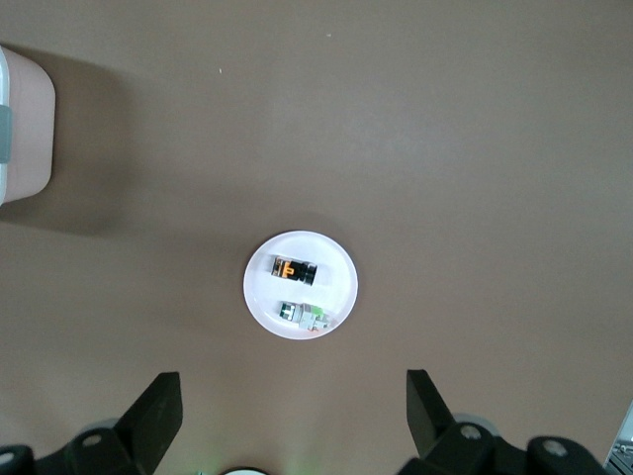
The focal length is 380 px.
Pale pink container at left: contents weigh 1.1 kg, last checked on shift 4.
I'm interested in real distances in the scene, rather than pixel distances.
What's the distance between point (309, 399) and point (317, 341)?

roughly 0.113 m

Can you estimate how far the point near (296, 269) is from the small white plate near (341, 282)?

Around 0.079 m.

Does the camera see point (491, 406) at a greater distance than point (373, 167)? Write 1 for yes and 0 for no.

1

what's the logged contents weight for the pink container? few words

1.1 kg

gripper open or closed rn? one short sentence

The gripper is open, with a wide gap between its fingers.

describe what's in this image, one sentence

A wrist camera view looks down on a plain brownish-grey surface with a round white plate holding two small objects, a pale pink container at the left edge, and black gripper fingers at the bottom.

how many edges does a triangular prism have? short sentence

A triangular prism has nine edges.

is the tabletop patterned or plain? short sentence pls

It's a plain brownish-grey surface with no printed pattern.

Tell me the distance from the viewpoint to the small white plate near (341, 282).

I'd say 0.630 m.

